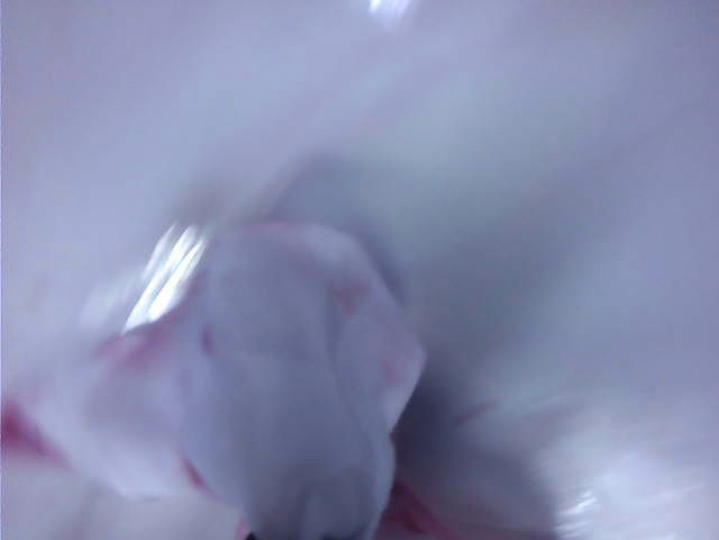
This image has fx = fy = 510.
### i need the depth for the spot at (638,86)
(Unit: centimetres) Return JSON.
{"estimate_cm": 9}

### Report the depth value at the spot at (139,182). (Unit: centimetres) Return JSON.
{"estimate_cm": 11}

### Is the spot at (132,380) nearer the camera than the spot at (666,126), or is it the reverse? Return JSON.
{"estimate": "spot at (666,126)"}

### How far apart, point to point, are the spot at (648,288) and the spot at (139,182) in centimetres? Return JSON.
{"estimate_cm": 10}

